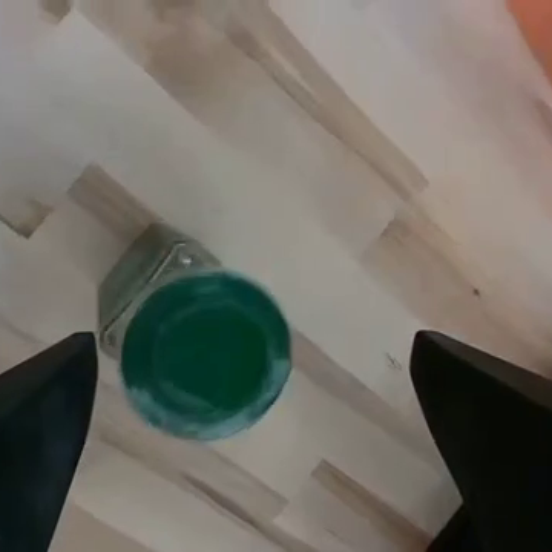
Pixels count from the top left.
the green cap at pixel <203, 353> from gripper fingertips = 2.1 cm
